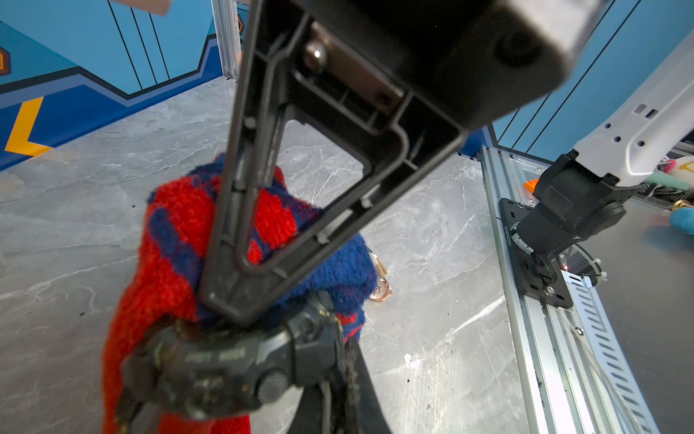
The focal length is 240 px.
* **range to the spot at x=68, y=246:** 280 millimeters
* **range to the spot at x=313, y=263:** 69 millimeters
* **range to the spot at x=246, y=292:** 66 millimeters
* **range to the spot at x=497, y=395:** 250 millimeters
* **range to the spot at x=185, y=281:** 64 millimeters
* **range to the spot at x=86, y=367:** 211 millimeters
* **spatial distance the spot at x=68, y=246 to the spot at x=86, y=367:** 147 millimeters
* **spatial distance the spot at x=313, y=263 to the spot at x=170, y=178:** 408 millimeters
